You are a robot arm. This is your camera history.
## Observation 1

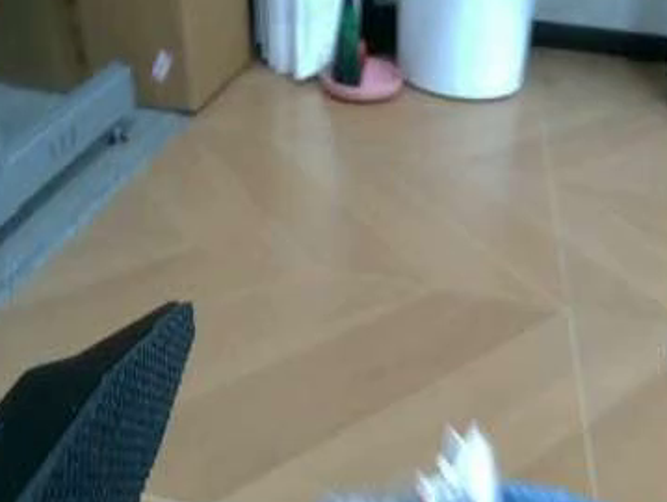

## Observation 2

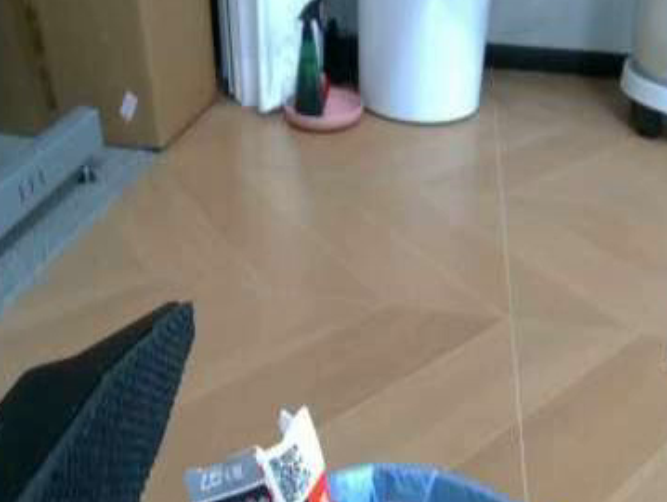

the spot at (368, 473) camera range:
37 centimetres.
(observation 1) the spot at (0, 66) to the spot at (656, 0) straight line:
179 centimetres.
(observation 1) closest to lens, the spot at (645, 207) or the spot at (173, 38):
The spot at (645, 207).
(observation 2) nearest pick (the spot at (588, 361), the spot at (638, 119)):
The spot at (588, 361).
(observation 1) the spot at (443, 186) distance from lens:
117 centimetres.
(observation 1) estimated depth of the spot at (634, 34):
185 centimetres.
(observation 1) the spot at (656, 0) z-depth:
181 centimetres.
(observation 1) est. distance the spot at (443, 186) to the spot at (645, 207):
39 centimetres.
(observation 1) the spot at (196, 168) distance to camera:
121 centimetres.
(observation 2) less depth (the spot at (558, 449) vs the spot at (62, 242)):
The spot at (558, 449).
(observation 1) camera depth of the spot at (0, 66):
146 centimetres.
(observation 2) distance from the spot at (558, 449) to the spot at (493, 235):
47 centimetres.
